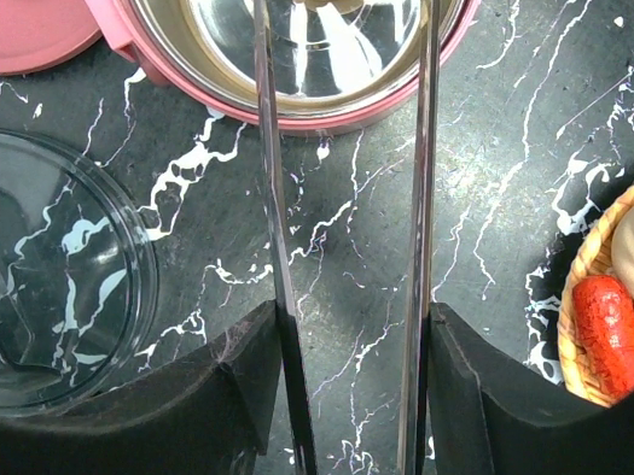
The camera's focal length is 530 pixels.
Judging by eye, the open lunch box bowl seen at (x=349, y=119) is 0.20 m from the camera.
The z-distance from the camera to the woven plate seen at (x=591, y=234) is 0.24 m.
The nearer to the camera, of the point at (x=339, y=462) and the point at (x=243, y=101), is the point at (x=243, y=101).
The camera sees the point at (x=560, y=351) at a depth of 0.25 m.
The point at (x=378, y=213) has a depth from the camera of 0.27 m.
